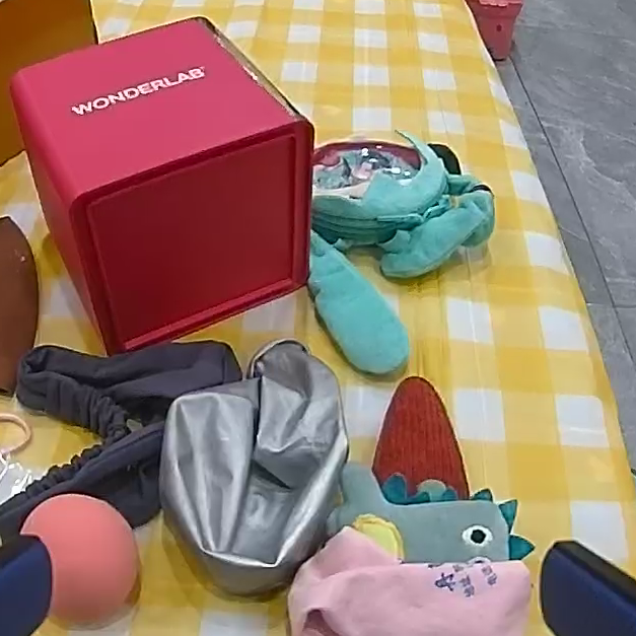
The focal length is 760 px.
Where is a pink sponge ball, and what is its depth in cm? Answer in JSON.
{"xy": [87, 541], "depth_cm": 27.5}
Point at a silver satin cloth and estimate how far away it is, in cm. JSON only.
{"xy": [257, 453], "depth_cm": 32.0}
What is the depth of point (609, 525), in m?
0.33
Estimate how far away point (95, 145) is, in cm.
30.8
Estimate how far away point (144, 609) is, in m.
0.30
